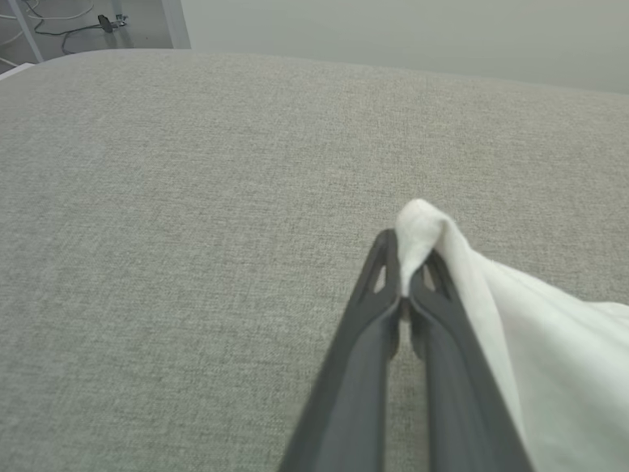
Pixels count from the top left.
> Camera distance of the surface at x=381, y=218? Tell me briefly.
Approximately 19.9 cm.
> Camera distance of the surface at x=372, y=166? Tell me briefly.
Approximately 22.8 cm.
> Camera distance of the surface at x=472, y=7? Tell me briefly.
Approximately 49.0 cm.
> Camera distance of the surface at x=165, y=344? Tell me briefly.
Approximately 16.4 cm.
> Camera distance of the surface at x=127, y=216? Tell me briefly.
Approximately 21.2 cm.
